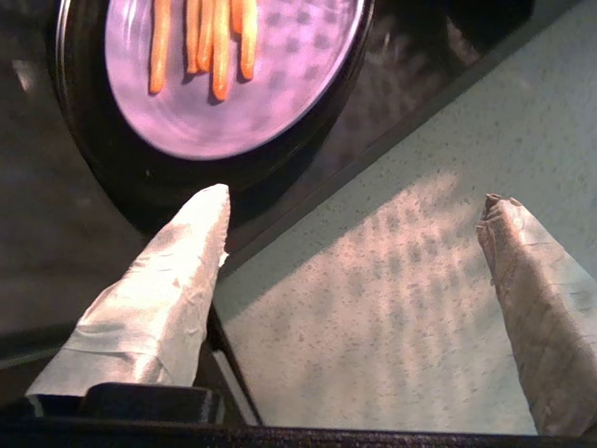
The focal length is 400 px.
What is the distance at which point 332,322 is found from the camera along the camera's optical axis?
324mm

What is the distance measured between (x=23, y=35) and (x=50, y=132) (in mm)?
109

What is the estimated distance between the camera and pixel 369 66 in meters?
0.260

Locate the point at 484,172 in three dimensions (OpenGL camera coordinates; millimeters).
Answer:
(134, 37, -280)

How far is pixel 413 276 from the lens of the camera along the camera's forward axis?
0.299 meters

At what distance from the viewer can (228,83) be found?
0.285 meters

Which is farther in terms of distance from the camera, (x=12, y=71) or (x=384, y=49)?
(x=12, y=71)

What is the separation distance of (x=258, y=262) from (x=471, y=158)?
19.1 centimetres

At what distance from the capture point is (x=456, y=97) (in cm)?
26.2

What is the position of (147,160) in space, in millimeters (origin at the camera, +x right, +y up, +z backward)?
(-119, 51, -322)

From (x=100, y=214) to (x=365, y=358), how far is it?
23.7 cm

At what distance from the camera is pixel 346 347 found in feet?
1.032

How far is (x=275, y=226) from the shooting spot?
0.294 meters

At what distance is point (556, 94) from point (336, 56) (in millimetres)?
153

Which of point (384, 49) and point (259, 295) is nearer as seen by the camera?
point (384, 49)

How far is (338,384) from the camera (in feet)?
1.018

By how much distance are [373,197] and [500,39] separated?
5.36 inches

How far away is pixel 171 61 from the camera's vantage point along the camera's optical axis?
30.7 cm

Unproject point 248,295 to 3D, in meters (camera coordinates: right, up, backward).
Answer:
(-0.044, -0.062, -0.354)
